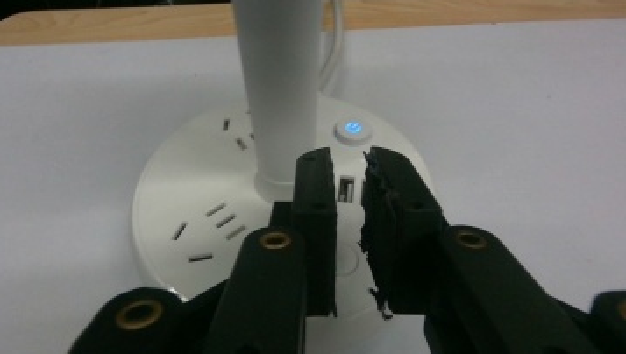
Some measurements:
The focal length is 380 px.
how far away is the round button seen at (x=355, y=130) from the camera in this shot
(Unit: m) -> 0.161 meters
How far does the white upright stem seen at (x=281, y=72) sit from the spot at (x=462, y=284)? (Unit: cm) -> 6.6 centimeters
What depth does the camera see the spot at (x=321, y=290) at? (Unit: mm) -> 80 millimeters
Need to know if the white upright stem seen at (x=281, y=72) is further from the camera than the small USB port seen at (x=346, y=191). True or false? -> False
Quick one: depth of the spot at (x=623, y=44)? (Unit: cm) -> 28.2 centimeters
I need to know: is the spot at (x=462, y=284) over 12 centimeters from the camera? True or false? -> False
